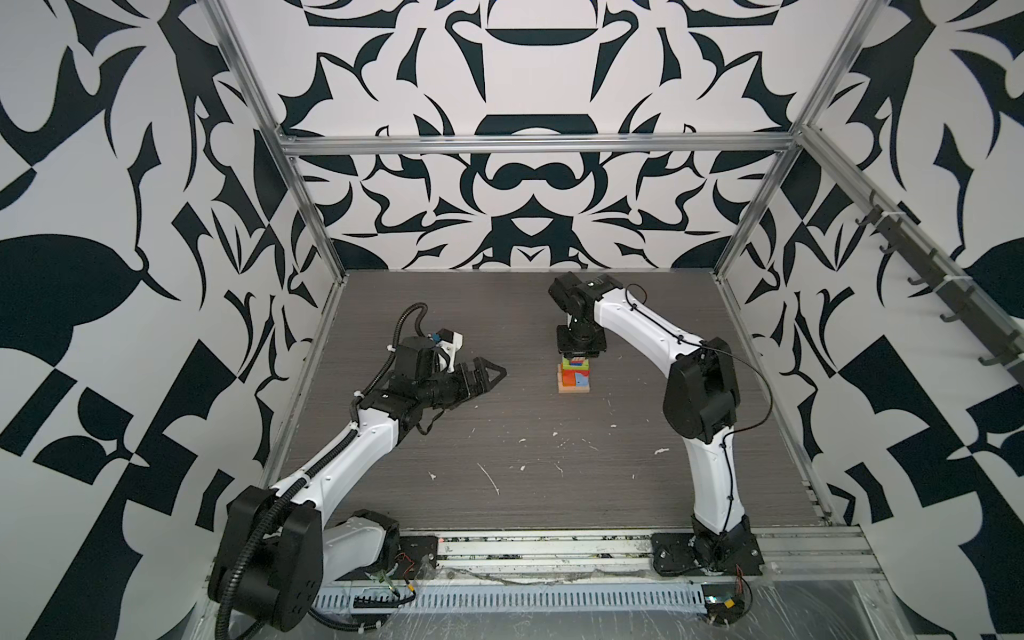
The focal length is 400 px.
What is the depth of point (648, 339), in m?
0.607
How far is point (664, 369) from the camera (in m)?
0.591
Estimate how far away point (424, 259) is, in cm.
124.9
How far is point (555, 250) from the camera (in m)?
1.233
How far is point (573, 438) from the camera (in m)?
0.906
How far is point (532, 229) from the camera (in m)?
1.171
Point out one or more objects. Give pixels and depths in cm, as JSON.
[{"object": "red arch wood block", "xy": [569, 377], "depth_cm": 97.1}, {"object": "green flat wood block", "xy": [566, 364], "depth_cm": 94.1}]
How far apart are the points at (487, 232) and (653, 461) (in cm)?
74.1
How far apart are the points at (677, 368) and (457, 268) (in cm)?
86.2
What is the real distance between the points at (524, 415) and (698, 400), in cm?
47.4
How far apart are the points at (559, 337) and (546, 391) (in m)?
0.181
